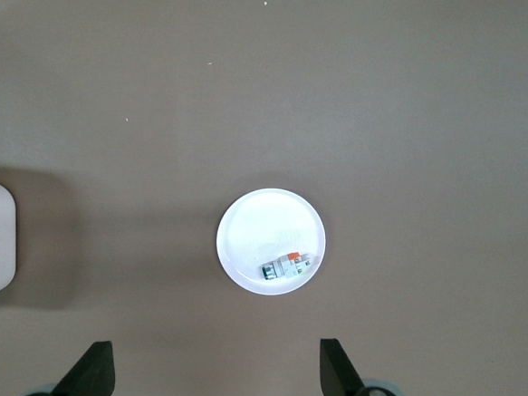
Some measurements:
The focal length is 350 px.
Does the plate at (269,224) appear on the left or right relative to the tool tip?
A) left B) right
B
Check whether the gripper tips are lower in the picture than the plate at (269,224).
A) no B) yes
B
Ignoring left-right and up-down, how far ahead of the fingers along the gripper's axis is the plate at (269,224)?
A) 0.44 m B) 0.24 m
A
